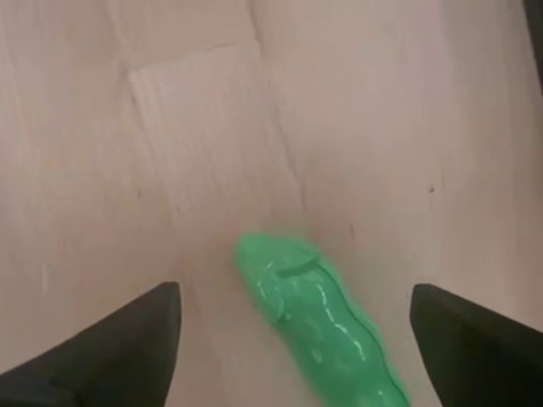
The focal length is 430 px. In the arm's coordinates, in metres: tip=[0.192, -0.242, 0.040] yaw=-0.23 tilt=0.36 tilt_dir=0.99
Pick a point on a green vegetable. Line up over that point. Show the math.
Green vegetable: pixel (325, 337)
Going straight down, the gripper lands at: (273, 297)
Offset right in the image ≈ 0.016 m
Offset up in the image ≈ -0.012 m
Image right, in the arm's axes = (cos(yaw), sin(yaw)) = (cos(-0.23), sin(-0.23)) = (0.974, -0.228)
Image up, in the arm's axes = (-sin(yaw), cos(yaw)) = (0.228, 0.974)
Move = offset right × image right + offset up × image up = 0.016 × (0.974, -0.228) + (-0.012) × (0.228, 0.974) = (0.013, -0.015) m
Goal = tip + move = (0.192, -0.242) + (0.013, -0.015) = (0.205, -0.257) m
Distance to move = √(0.013² + (-0.015)²) = 0.01985 m
Already lined up (within 0.02 m)? 0.01985 < 0.02, so yes
